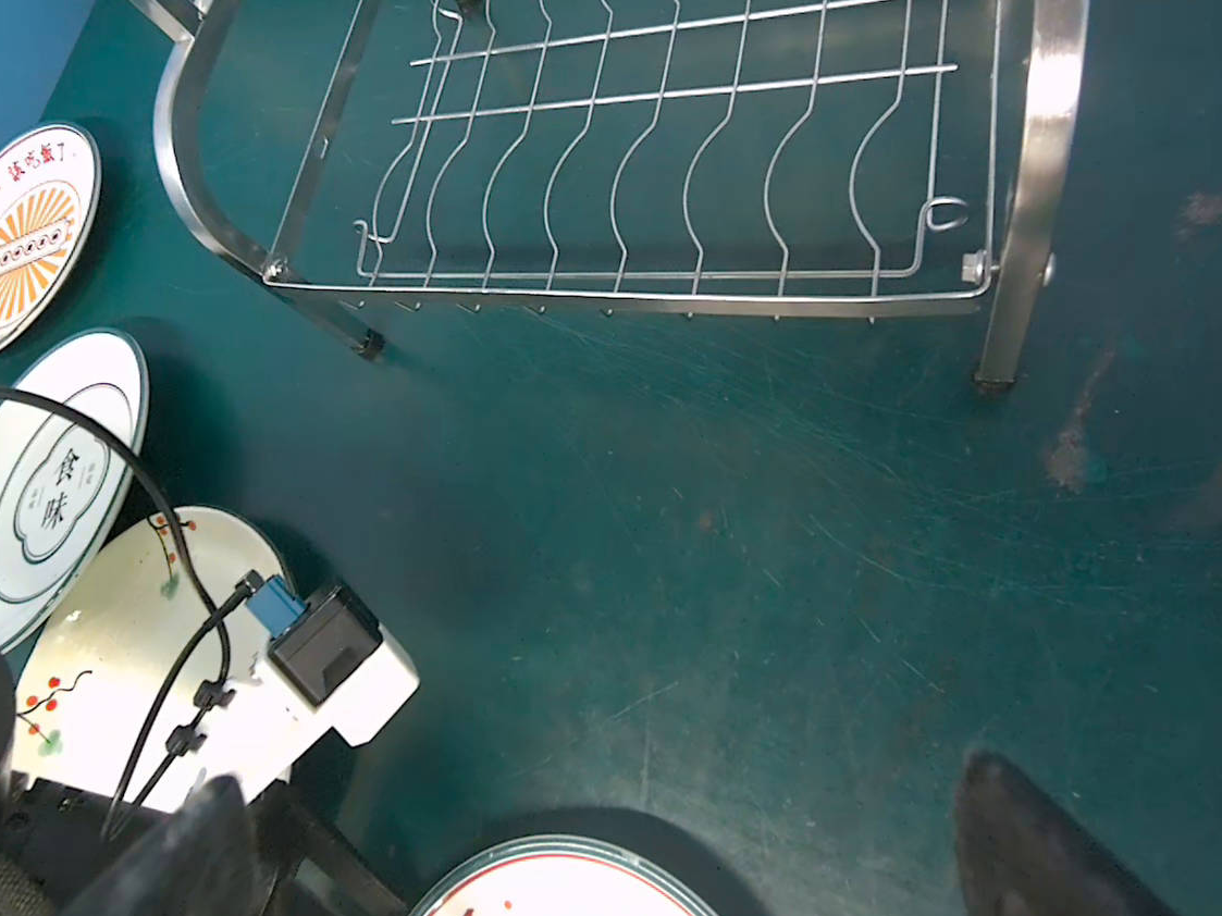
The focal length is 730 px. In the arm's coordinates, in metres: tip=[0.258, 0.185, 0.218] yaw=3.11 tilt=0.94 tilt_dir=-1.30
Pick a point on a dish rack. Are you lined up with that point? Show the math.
Dish rack: at (690, 97)
Spot straight below the gripper: (786, 751)
Offset right in the picture ~ -0.014 m
Offset up in the picture ~ 0.294 m
Picture right, in the arm's axes = (cos(yaw), sin(yaw)) = (cos(3.11), sin(3.11)) = (-1.000, 0.032)
Picture up, in the arm's axes = (-sin(yaw), cos(yaw)) = (-0.032, -1.000)
Move = offset right * picture right + offset up * picture up = -0.014 * (-1.000, 0.032) + 0.294 * (-0.032, -1.000) = (0.005, -0.294) m
Target = tip + move = (0.258, 0.185) + (0.005, -0.294) = (0.263, -0.109) m
Distance to move = sqrt(0.005**2 + (-0.294)**2) = 0.294 m
Lined up (within 0.02 m)? 0.294 >= 0.02, so no
